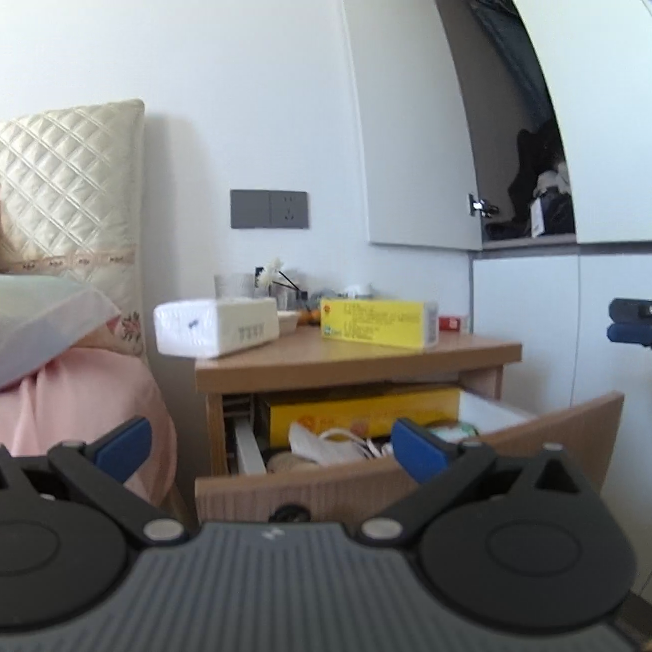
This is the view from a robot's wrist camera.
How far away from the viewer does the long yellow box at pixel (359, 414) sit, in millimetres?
about 424 mm
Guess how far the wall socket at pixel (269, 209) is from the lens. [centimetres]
about 78.8 cm
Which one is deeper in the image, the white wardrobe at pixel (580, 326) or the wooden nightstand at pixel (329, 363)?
the white wardrobe
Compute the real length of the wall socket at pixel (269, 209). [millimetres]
about 177 mm
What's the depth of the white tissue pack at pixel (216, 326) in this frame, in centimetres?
about 37.4 cm
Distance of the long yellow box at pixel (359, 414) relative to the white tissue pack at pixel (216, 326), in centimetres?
about 19.5 cm
